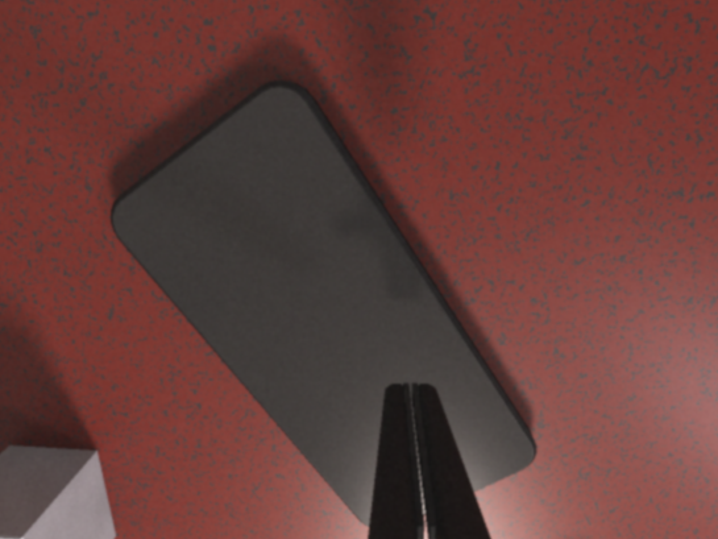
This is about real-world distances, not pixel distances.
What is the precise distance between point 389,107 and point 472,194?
3.6cm

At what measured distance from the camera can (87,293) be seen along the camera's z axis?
0.533 feet

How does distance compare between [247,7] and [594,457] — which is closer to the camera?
[247,7]

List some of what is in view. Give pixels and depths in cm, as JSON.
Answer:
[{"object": "block", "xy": [28, 527], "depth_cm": 15.0}, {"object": "phone", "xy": [311, 291], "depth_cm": 14.8}]

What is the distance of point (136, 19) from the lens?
13.4cm

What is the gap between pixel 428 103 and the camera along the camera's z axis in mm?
135

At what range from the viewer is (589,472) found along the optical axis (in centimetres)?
17.3

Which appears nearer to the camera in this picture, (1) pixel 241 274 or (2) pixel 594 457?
(1) pixel 241 274

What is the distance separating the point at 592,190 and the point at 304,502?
0.521 feet

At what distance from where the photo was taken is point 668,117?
5.19 inches

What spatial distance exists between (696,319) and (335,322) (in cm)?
12.0

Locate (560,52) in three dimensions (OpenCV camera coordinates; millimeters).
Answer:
(56, -60, 128)

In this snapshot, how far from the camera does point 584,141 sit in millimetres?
135

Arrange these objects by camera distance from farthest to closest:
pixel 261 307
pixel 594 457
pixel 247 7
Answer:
pixel 594 457
pixel 261 307
pixel 247 7

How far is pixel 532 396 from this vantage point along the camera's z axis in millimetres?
164

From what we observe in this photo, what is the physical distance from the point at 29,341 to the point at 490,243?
16.7 cm

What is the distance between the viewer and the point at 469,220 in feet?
0.476

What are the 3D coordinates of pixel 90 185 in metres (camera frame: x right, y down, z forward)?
(-0.085, -0.027, 0.150)
